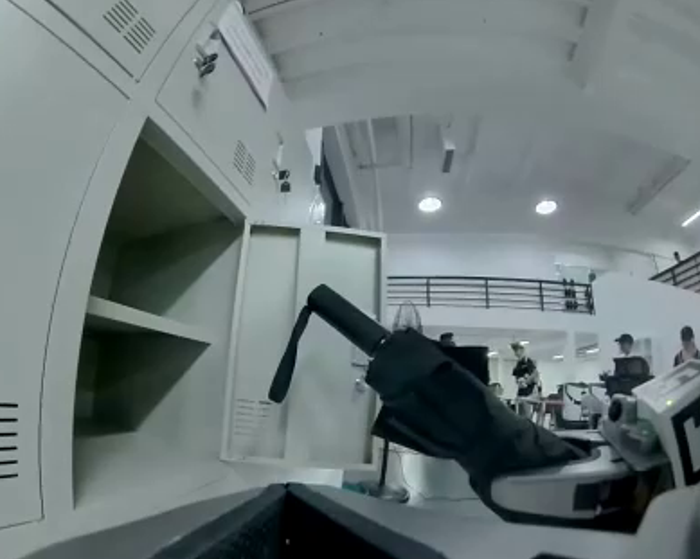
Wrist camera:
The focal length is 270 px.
Along the viewing axis, the spot at (443, 209) lies beyond the spot at (153, 119) by 580 centimeters.
Seen from the camera, the umbrella seen at (441, 403) lies at a depth of 18 centimeters.
The spot at (375, 286) lies at roughly 50 centimeters from the camera.
The range from the camera to the spot at (314, 426) is 38 centimeters.
Seen from the camera, the spot at (173, 166) lies at a depth of 32 centimeters.
The spot at (121, 491) has a depth from the camera of 15 centimeters.
The vector from the umbrella seen at (441, 403) to the spot at (443, 209) has a length of 641 centimeters.
